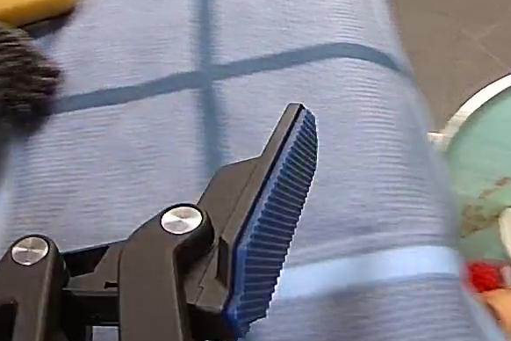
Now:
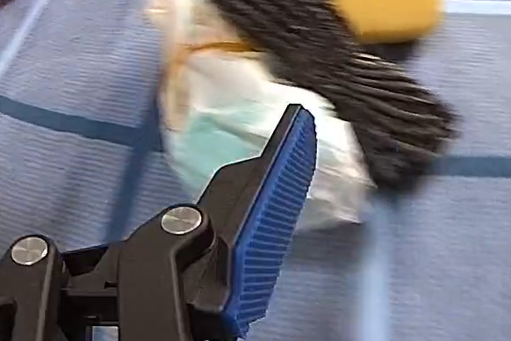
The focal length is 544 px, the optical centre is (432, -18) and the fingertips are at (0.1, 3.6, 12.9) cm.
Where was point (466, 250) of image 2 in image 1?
[65, 169]
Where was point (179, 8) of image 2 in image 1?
out of view
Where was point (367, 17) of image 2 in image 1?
out of view
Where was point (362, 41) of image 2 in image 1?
[5, 17]
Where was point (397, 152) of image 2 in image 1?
[14, 100]
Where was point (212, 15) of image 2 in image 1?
out of view
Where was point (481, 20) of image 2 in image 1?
out of view
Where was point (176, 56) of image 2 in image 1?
out of view
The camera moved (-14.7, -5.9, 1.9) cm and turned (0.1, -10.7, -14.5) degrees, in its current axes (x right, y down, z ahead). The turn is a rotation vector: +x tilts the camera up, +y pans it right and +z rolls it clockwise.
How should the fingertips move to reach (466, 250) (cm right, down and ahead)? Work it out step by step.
In image 1: (65, 169)
Lens distortion: too large to triangulate
Depth by eye ≈ 18.9 cm
Right of the camera ≈ 1.3 cm
Down from the camera ≈ 10.2 cm
From the fingertips = (right, down, depth) − fingertips = (1.3, 10.2, 18.9) − (0.1, 3.6, 12.9) = (1.2, 6.6, 6.0) cm
Would the fingertips close on that exact spot? no
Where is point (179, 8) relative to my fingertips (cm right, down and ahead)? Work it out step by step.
In image 1: out of view, so can't triangulate
Depth by eye ≈ 22.2 cm
Right of the camera ≈ -11.2 cm
Down from the camera ≈ 1.1 cm
From the fingertips = (right, down, depth) − fingertips = (-11.2, 1.1, 22.2) − (0.1, 3.6, 12.9) = (-11.3, -2.5, 9.3) cm
Would the fingertips close on that exact spot? no
